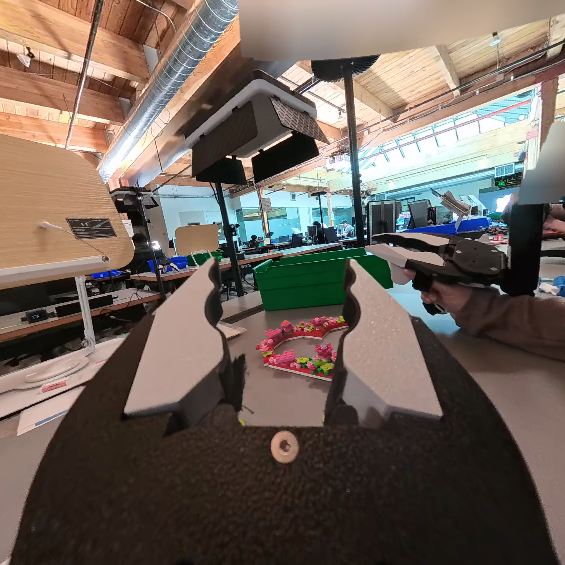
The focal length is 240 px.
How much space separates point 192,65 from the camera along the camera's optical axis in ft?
7.385

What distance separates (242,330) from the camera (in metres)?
0.434

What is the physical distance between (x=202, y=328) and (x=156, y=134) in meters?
4.604

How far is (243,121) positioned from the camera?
17.78 inches

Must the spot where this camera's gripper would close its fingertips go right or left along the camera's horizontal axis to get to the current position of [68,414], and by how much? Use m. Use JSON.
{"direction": "left", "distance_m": 0.053}

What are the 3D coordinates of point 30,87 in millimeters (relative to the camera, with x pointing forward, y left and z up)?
(3072, 3263, 2527)

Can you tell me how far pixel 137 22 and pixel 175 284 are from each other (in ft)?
10.169

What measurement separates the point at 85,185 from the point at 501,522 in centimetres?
61.7

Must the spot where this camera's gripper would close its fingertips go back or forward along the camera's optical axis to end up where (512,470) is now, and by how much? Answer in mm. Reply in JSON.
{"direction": "back", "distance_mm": 102}

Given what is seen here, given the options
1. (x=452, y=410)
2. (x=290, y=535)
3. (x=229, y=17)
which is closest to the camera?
(x=290, y=535)

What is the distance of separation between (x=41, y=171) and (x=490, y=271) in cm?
67.0

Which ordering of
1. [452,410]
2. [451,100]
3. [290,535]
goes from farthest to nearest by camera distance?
[451,100]
[452,410]
[290,535]

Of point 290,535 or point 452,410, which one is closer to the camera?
point 290,535

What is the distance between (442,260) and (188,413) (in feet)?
1.118

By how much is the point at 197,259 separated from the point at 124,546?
2.121m

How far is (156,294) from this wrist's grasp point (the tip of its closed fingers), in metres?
1.625

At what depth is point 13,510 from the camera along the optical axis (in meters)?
0.167

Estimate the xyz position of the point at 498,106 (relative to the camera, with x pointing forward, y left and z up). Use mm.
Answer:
(4847, -4408, 3608)

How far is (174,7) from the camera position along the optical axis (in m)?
2.477

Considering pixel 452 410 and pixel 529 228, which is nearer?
pixel 452 410

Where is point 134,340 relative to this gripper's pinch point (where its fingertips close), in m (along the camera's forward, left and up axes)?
(-0.073, 0.050, -0.035)

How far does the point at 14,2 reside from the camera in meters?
2.147

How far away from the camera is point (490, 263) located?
0.285 meters

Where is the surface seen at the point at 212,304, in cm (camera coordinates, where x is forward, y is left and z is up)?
(10.0, 2.9, -0.9)

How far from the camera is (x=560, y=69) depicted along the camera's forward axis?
3827 mm

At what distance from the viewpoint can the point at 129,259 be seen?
1.546ft

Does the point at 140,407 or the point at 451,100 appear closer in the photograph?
the point at 140,407
